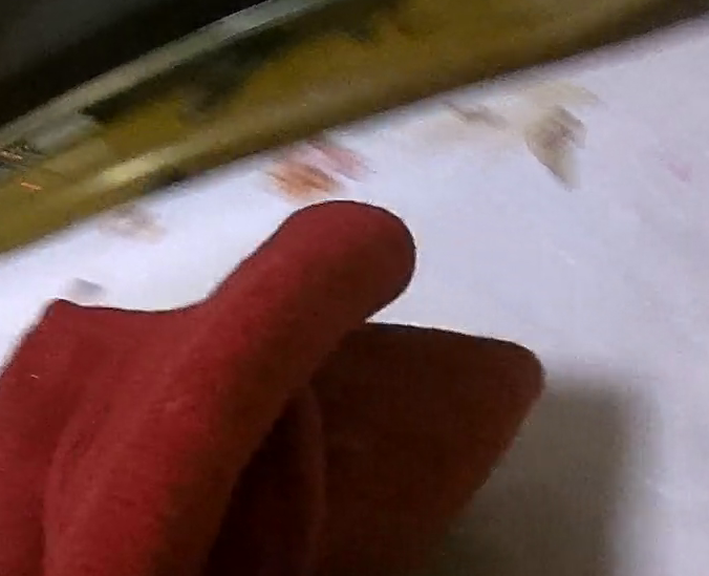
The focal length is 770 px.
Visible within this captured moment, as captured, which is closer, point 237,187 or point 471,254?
point 471,254

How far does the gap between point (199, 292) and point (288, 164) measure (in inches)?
4.72

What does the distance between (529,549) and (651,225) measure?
0.165 m

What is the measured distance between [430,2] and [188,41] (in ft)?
0.962

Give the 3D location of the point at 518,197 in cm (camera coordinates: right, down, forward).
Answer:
(8.2, -4.6, 38.0)

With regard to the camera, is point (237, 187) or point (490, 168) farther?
point (237, 187)

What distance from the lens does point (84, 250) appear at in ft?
1.730

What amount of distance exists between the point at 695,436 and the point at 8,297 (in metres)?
0.456

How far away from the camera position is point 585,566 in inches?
8.74

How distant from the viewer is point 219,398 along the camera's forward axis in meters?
0.109

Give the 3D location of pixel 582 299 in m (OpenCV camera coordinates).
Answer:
(0.095, 0.002, 0.314)

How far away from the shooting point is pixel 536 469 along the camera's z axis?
0.841ft

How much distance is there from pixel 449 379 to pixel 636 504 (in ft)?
0.341

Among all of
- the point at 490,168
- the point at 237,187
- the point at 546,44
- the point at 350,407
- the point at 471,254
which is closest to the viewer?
the point at 350,407

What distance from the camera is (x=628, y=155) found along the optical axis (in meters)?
0.373

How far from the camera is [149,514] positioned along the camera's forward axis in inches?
3.84

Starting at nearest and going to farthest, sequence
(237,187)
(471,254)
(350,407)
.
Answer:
1. (350,407)
2. (471,254)
3. (237,187)

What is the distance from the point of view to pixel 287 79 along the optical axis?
86.4 cm

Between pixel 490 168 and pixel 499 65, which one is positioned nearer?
pixel 490 168

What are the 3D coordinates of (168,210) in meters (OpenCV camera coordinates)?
(-0.123, -0.054, 0.516)

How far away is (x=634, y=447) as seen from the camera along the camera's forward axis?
0.249 meters

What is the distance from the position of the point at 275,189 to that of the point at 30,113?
0.646 metres

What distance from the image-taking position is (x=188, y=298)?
422 mm
